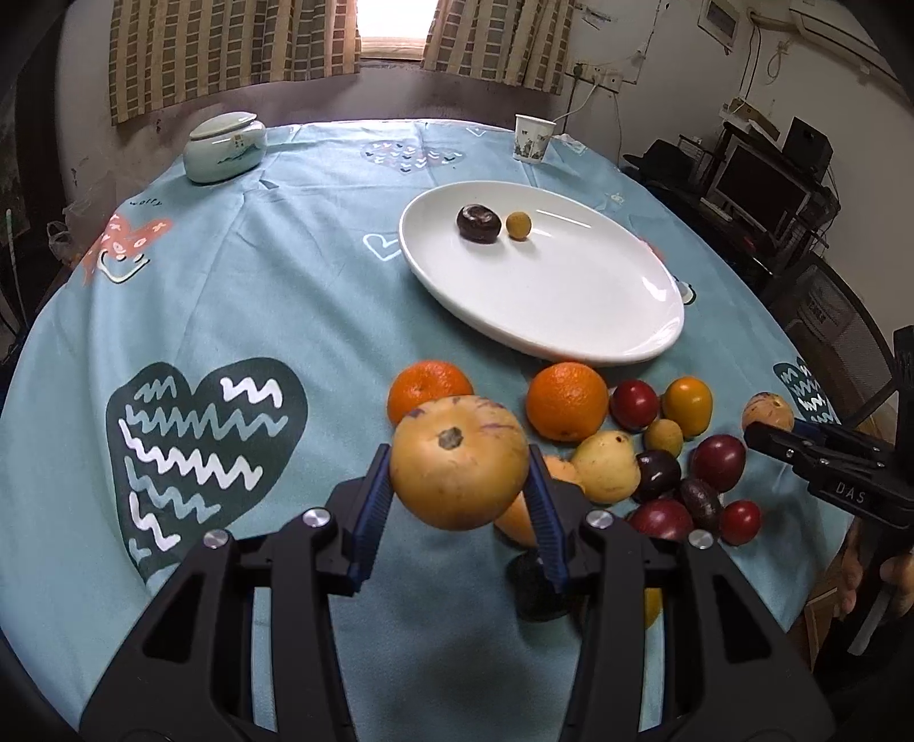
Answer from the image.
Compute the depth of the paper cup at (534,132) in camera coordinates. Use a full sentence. The range from the camera to the paper cup at (534,132) is 48.9 centimeters.
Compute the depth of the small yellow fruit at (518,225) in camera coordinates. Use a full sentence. The range from the camera to the small yellow fruit at (518,225) is 31.2 centimeters.
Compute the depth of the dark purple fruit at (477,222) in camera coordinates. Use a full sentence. The range from the camera to the dark purple fruit at (477,222) is 29.5 centimeters.
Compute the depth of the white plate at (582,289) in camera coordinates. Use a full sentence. The range from the camera to the white plate at (582,289) is 29.0 centimeters.
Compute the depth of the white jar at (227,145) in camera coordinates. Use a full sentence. The range from the camera to the white jar at (227,145) is 33.2 centimeters.
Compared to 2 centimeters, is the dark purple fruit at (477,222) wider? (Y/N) Y
